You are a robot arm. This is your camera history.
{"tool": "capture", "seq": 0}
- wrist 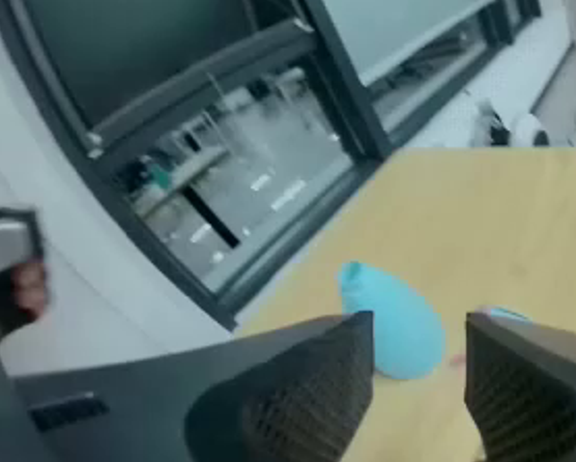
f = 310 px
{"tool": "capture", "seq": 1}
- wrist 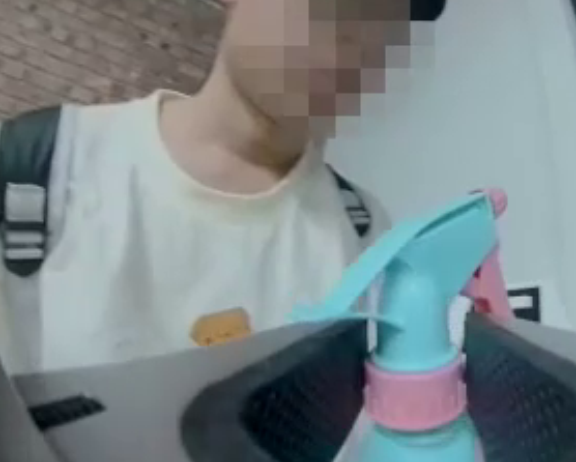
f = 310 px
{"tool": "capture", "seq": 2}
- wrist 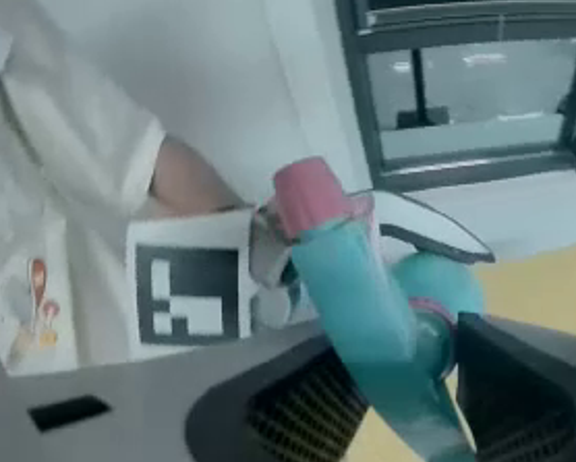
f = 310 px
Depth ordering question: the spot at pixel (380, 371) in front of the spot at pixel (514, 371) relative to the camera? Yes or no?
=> No
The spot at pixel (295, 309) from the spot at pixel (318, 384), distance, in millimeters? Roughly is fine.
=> Roughly 89 millimeters
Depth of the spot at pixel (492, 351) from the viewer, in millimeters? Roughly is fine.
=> Roughly 78 millimeters
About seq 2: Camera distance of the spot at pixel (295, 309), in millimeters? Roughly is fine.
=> Roughly 185 millimeters
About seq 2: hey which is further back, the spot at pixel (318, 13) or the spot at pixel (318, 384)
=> The spot at pixel (318, 13)
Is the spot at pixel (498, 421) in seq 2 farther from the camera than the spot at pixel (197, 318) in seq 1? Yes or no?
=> No
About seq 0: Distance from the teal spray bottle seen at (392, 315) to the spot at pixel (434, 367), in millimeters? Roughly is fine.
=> Roughly 88 millimeters
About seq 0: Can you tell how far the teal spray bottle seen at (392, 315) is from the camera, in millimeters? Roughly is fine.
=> Roughly 277 millimeters
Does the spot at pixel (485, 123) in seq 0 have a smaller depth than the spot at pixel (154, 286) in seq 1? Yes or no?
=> No
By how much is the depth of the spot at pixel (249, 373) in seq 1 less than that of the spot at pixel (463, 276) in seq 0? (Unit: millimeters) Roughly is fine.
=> 265 millimeters
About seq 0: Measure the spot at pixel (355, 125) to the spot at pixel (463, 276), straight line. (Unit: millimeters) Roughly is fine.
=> Roughly 1130 millimeters
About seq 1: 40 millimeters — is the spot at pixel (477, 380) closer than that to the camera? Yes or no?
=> No
